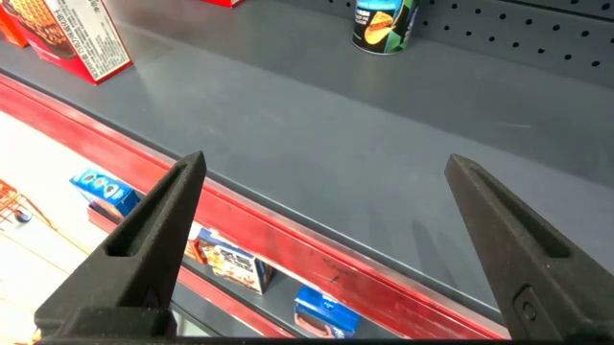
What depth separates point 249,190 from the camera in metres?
0.255

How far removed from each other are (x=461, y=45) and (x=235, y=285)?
501mm

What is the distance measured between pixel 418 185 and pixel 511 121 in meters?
0.133

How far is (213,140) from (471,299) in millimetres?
237

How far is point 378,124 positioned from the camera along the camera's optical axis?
0.301 metres

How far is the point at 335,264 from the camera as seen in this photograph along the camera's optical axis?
0.225 metres

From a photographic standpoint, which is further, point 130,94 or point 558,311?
point 130,94

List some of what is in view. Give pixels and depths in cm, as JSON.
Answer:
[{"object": "grey shelf", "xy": [317, 114], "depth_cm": 30.7}]

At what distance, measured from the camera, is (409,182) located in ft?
0.861

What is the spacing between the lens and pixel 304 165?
0.271 m

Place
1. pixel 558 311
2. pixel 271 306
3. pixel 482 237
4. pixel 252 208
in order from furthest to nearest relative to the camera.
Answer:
pixel 271 306 > pixel 252 208 > pixel 482 237 > pixel 558 311

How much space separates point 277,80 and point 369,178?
0.151 metres

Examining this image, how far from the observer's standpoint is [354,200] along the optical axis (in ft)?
0.826

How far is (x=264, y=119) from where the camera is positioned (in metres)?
0.300

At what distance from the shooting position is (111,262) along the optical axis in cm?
7.2

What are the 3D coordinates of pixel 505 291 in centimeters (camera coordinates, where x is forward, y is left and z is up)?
(8.7, -5.6, -3.4)

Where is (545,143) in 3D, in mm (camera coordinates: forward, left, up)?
(289, -222, 27)

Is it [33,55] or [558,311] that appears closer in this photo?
[558,311]
